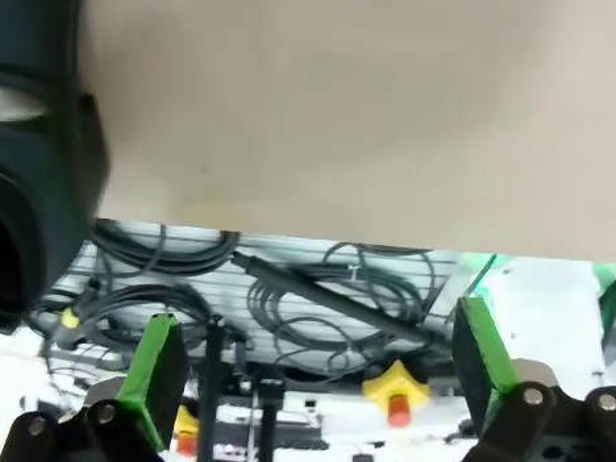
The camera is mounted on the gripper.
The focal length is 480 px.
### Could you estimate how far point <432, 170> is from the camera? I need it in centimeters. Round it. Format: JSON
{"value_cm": 24}

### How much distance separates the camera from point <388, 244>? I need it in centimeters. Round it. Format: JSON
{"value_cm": 29}

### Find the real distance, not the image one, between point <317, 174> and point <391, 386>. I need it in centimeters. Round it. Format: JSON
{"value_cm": 55}

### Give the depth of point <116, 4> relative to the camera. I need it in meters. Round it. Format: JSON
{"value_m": 0.17}

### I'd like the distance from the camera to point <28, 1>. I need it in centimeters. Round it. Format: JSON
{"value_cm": 13}

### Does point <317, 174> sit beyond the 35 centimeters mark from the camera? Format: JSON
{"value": false}

